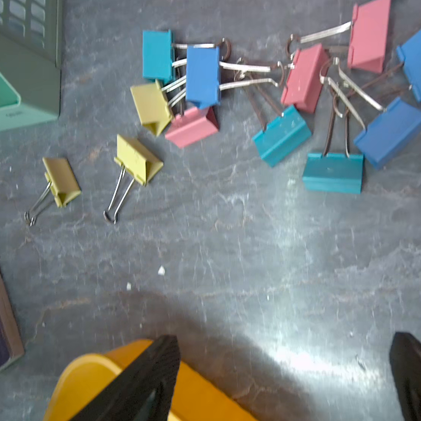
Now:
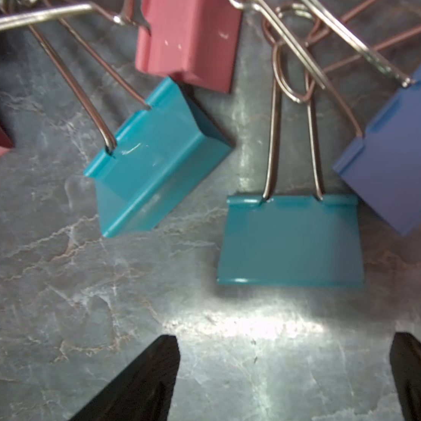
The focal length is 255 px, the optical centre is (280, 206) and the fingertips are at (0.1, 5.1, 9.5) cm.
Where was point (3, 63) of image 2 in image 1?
[224, 98]
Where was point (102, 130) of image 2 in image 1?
[262, 123]
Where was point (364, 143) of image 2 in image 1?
[366, 132]
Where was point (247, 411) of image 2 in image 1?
[301, 264]
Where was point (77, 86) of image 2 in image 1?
[255, 107]
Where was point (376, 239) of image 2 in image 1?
[372, 178]
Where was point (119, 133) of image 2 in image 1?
[268, 124]
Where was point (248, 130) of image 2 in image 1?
[319, 128]
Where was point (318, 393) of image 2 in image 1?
[338, 255]
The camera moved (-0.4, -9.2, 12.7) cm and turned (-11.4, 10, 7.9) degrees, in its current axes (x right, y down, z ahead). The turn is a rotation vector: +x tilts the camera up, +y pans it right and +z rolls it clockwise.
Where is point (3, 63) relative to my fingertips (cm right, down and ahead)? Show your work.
Match in image 1: (224, 98)
Lens distortion: small
Without the rotation = (224, 98) rotated by (11.4, -10, -7.9) degrees = (144, 36)
Disparity in x = 144 - 3 = 141 px
Pixels from centre = 144 - 280 = -136 px
Depth = (focal length × move right - pixels from centre × move ahead) / disparity = (255 × (-0.4) - (-136) × 12.7) / 141 = (-102 - (-1727.2)) / 141 = 1625.2 / 141 = 11.5 cm
Right of the camera ≈ -12.6 cm
Down from the camera ≈ -6.0 cm
Offset = (right, down, depth) - fingertips = (-12.6, -6.0, 11.5) - (0.1, 5.1, 9.5) = (-12.7, -11.1, 2.0) cm
Would the fingertips close on that exact spot? no
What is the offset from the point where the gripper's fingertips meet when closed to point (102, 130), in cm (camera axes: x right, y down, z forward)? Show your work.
Match in image 1: (262, 123)
Lens distortion: small
Without the rotation = (262, 123) rotated by (11.4, -10, -7.9) degrees = (196, 65)
Disparity in x = 196 - 102 = 94 px
Pixels from centre = 196 - 280 = -84 px
Depth = (focal length × move right - pixels from centre × move ahead) / disparity = (255 × (-0.4) - (-84) × 12.7) / 94 = (-102 - (-1066.8)) / 94 = 964.8 / 94 = 10.3 cm
Right of the camera ≈ -7.2 cm
Down from the camera ≈ -2.9 cm
Offset = (right, down, depth) - fingertips = (-7.2, -2.9, 10.3) - (0.1, 5.1, 9.5) = (-7.3, -8.0, 0.8) cm
Would the fingertips close on that exact spot? no
